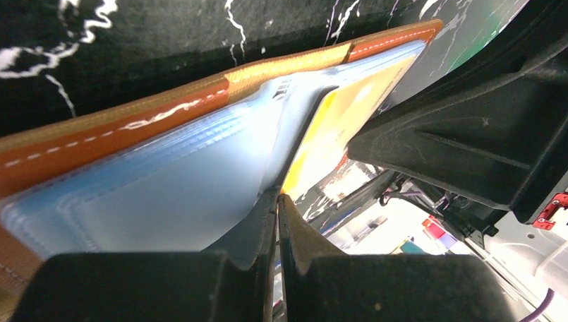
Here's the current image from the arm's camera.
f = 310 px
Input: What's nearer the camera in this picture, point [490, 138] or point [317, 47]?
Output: point [317, 47]
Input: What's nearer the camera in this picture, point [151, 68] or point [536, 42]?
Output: point [151, 68]
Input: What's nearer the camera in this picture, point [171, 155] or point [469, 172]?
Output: point [171, 155]
